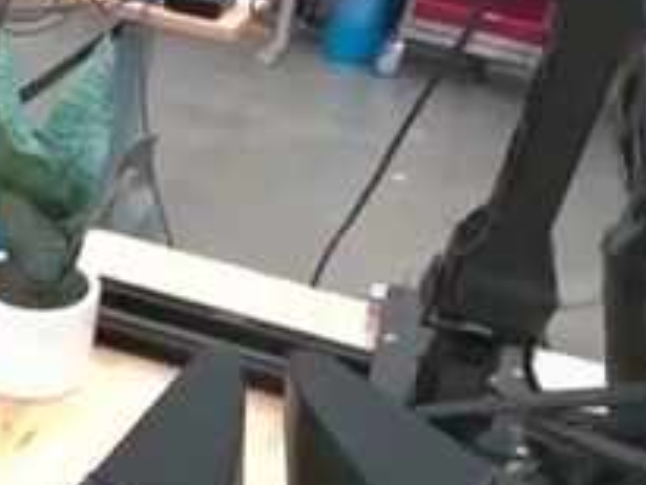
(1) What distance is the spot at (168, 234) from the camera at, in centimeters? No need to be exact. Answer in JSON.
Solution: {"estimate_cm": 283}
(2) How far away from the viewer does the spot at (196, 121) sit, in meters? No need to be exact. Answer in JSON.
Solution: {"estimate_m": 3.66}
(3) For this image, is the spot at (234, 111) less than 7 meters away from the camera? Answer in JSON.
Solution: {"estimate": true}
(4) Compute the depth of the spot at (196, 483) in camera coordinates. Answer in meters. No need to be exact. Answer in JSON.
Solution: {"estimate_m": 0.07}
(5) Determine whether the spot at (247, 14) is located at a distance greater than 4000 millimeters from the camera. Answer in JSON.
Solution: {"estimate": false}
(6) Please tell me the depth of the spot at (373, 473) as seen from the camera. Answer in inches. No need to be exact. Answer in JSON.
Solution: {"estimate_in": 3}
